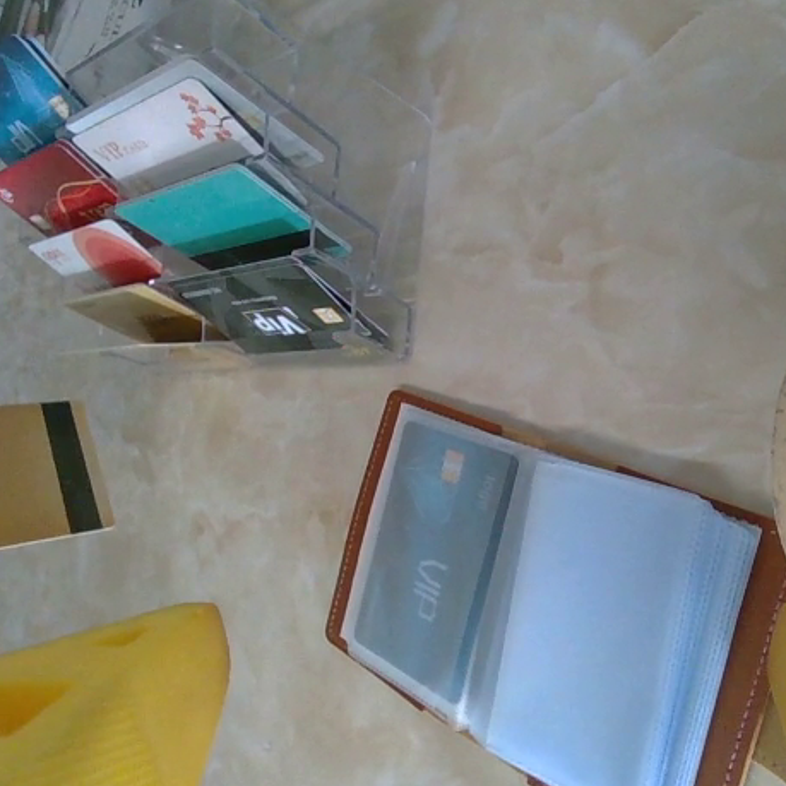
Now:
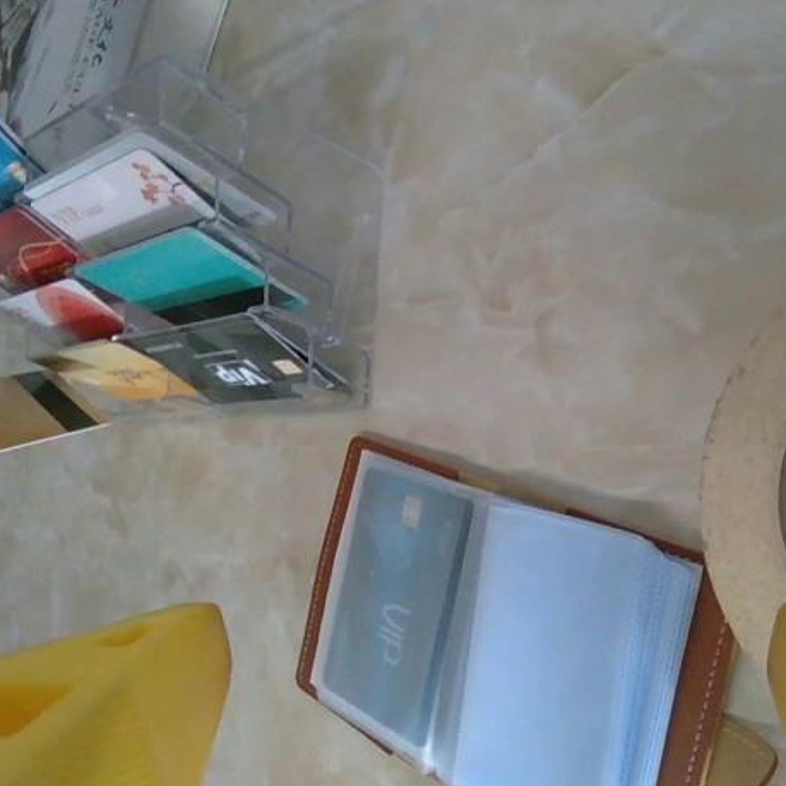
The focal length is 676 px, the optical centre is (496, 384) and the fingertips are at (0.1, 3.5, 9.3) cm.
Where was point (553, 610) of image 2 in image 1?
[600, 569]
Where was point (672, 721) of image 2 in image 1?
[723, 685]
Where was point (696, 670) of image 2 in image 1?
[751, 634]
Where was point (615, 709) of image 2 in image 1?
[663, 671]
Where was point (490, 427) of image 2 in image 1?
[537, 382]
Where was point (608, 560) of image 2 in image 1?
[660, 520]
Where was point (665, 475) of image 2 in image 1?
[723, 435]
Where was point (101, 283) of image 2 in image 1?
[141, 224]
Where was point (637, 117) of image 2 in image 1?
[707, 62]
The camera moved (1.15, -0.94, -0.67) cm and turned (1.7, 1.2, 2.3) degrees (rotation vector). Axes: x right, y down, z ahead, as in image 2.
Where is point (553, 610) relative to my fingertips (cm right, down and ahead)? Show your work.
In image 1: (600, 569)
Lens distortion: small
Without the rotation = (600, 569) rotated by (-1.7, -1.2, -2.3) degrees = (594, 586)
Disparity in x = 594 - 553 = 41 px
Pixels from centre = 594 - 496 = 98 px
Depth = (focal length * move right - pixels from centre * move ahead) / disparity = (676 * 1.15 - 98 * (-0.67)) / 41 = (777.4 - (-65.66)) / 41 = 843.06 / 41 = 20.6 cm
Right of the camera = (x - centre x) * depth / focal length = (553 - 496) * 20.6 / 676 = 1.7 cm
Down from the camera = (y - centre y) * depth / focal length = (610 - 384) * 20.6 / 676 = 6.9 cm
Offset = (right, down, depth) - fingertips = (1.7, 6.9, 20.6) - (0.1, 3.5, 9.3) = (1.6, 3.4, 11.3) cm
Between the fingers? no
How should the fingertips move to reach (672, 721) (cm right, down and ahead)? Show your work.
In image 1: (723, 685)
Lens distortion: small
Without the rotation = (723, 685) rotated by (-1.7, -1.2, -2.3) degrees = (723, 698)
Disparity in x = 723 - 672 = 51 px
Pixels from centre = 723 - 496 = 227 px
Depth = (focal length * move right - pixels from centre * move ahead) / disparity = (676 * 1.15 - 227 * (-0.67)) / 51 = (777.4 - (-152.09)) / 51 = 929.49 / 51 = 18.2 cm
Right of the camera = (x - centre x) * depth / focal length = (672 - 496) * 18.2 / 676 = 4.7 cm
Down from the camera = (y - centre y) * depth / focal length = (721 - 384) * 18.2 / 676 = 9.1 cm
Offset = (right, down, depth) - fingertips = (4.7, 9.1, 18.2) - (0.1, 3.5, 9.3) = (4.6, 5.6, 8.9) cm
Between the fingers? no
